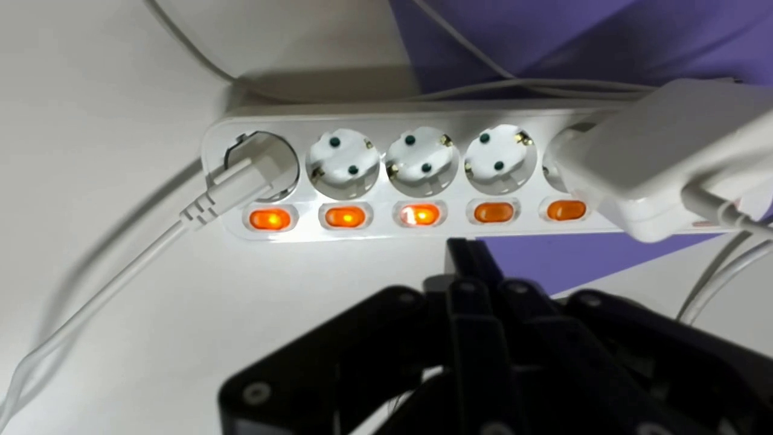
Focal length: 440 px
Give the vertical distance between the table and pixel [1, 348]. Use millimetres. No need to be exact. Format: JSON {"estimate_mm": 0}
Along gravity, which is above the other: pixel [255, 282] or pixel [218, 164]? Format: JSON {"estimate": "pixel [218, 164]"}
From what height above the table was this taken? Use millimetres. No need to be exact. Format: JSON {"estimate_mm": 267}
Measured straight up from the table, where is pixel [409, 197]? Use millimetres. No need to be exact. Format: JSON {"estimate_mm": 39}
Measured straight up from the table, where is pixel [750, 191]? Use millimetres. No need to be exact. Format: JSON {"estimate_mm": 118}
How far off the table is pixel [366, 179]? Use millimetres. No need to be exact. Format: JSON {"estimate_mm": 29}
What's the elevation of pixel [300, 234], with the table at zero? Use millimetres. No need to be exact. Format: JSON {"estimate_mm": 36}
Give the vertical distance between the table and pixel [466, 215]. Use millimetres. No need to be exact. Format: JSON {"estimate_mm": 38}
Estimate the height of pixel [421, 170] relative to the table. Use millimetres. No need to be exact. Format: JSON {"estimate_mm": 25}
